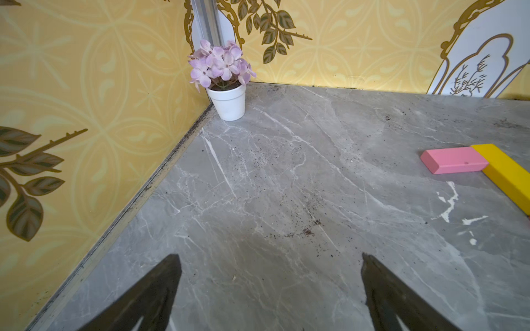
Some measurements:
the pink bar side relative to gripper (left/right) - right
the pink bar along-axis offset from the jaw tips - 14.5 cm
